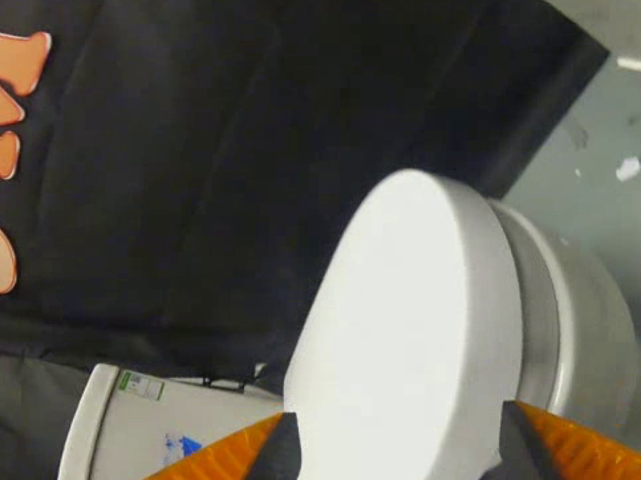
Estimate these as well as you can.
Does the tank at 130,424 fall at a range of less than 0.93 m from the camera?

yes

When you look at this picture and think about how far things are from the camera, which would you say is nearer, the spot at pixel 236,227 or the spot at pixel 203,333?

The spot at pixel 236,227, I think.

ok so the spot at pixel 52,291 and the spot at pixel 627,112, which one is further away from the camera in this shot

Looks like the spot at pixel 52,291.

Can you tell me whether the spot at pixel 128,180 or the spot at pixel 128,273 is closer to the camera?

It looks like the spot at pixel 128,180 is nearer.

Work out how far the spot at pixel 495,97 is from the camera's viewpoint. No need to be exact.

0.96 m.

Not the pixel distance, the real one: how far is the tank at 130,424 from the spot at pixel 495,97? No need to be exact.

approx 1.10 m

